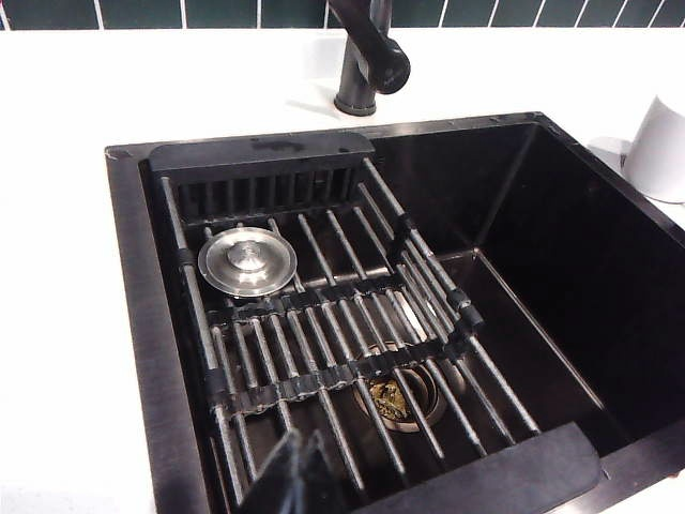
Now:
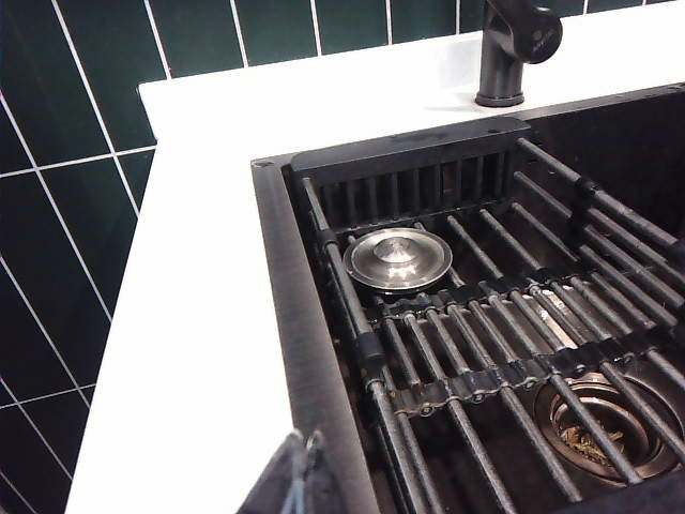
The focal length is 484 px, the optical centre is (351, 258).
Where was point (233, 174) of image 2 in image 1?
[86, 161]
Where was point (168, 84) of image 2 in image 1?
[7, 35]
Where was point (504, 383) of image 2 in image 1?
[322, 387]
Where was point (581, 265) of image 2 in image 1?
[395, 278]
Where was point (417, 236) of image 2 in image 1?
[269, 239]
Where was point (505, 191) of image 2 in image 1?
[350, 196]
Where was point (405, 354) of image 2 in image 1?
[247, 359]
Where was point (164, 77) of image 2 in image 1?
[2, 28]
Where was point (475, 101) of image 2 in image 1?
[334, 103]
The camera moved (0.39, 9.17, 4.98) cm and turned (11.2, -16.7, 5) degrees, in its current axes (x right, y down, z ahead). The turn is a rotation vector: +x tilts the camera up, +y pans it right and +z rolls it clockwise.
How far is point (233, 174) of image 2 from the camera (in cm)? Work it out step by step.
In image 1: (86, 161)
Lens distortion: small
With the camera's turn undone = (86, 161) rotated by (-11.2, 16.7, -5) degrees = (248, 277)
Shift in y = 277 − 174 = 103 px
Pixels from centre = 277 − 258 = 19 px
Depth = (focal length × move down − pixels from centre × move ahead) / shift = (484 × 9.17 − 19 × 4.98) / 103 = (4438.28 − 94.62) / 103 = 4343.66 / 103 = 42.2 cm
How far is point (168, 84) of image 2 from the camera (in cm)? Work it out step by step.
In image 1: (7, 35)
Lens distortion: small
With the camera's turn undone = (7, 35) rotated by (-11.2, 16.7, -5) degrees = (189, 183)
Shift in y = 183 − 84 = 99 px
Pixels from centre = 183 − 258 = -75 px
Depth = (focal length × move down − pixels from centre × move ahead) / shift = (484 × 9.17 − (-75) × 4.98) / 99 = (4438.28 − (-373.5)) / 99 = 4811.78 / 99 = 48.6 cm
